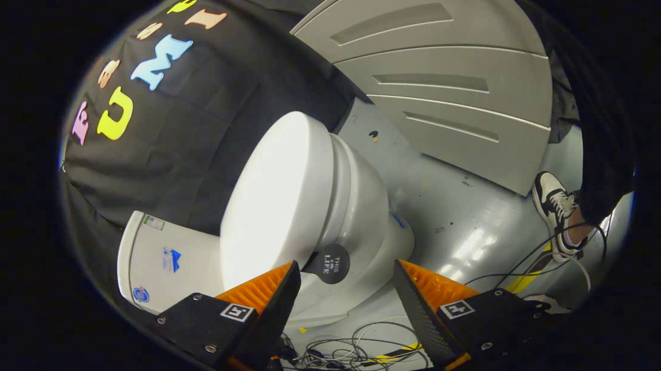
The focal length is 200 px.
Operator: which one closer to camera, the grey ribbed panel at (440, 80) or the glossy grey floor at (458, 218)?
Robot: The grey ribbed panel
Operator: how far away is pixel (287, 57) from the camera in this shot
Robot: Approx. 32.1 inches
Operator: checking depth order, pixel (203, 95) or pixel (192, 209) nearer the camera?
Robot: Pixel (203, 95)
